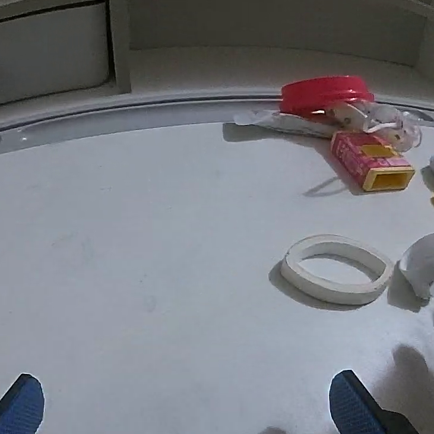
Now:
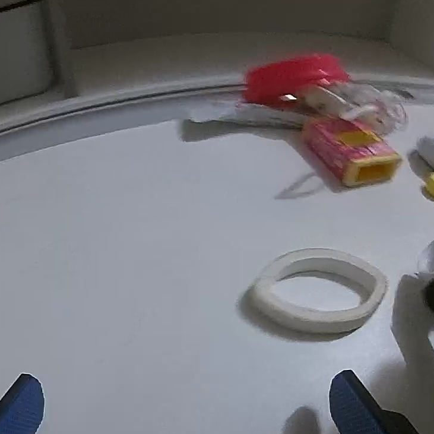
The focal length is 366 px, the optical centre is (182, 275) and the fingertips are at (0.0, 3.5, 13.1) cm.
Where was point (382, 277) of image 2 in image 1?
[390, 262]
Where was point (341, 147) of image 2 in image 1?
[362, 157]
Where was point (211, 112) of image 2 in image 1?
[251, 118]
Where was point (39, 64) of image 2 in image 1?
[98, 60]
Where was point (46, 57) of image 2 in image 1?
[105, 54]
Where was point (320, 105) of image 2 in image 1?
[347, 120]
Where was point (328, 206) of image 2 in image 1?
[347, 205]
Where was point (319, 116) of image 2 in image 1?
[344, 129]
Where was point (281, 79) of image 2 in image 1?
[313, 94]
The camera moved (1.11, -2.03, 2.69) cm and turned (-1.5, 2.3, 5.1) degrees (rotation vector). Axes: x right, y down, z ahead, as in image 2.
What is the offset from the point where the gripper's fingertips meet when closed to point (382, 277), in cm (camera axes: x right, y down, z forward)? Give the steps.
Match in image 1: (390, 262)
Lens distortion: too large to triangulate
Depth by eye ≈ 14.5 cm
Right of the camera ≈ 8.8 cm
Down from the camera ≈ 0.1 cm
Offset = (right, down, depth) - fingertips = (8.8, 0.1, 14.5) - (0.0, 3.5, 13.1) = (8.8, -3.4, 1.4) cm
Is that point where the fingertips would close? no
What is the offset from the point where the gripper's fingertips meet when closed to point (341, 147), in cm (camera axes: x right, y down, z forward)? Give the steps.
Match in image 1: (362, 157)
Lens distortion: too large to triangulate
Depth by eye ≈ 18.5 cm
Right of the camera ≈ 9.1 cm
Down from the camera ≈ -7.3 cm
Offset = (right, down, depth) - fingertips = (9.1, -7.3, 18.5) - (0.0, 3.5, 13.1) = (9.1, -10.8, 5.4) cm
Is that point where the fingertips would close? no
